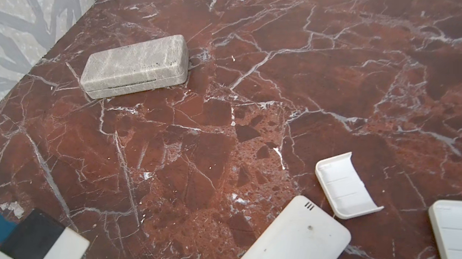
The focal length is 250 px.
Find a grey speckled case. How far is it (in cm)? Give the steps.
Location: (148, 65)
Edge pixels: (130, 45), (138, 91)
Size in pixels = sqrt((138 - 130)**2 + (91 - 45)**2) = 47 px
True size ~ 7.1 cm
Distance from the camera = focal length * true size / size in pixels = 250 * 7.1 / 47 = 37.8 cm
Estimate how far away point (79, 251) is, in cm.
17.4
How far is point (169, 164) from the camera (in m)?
0.30
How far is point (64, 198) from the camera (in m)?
0.31
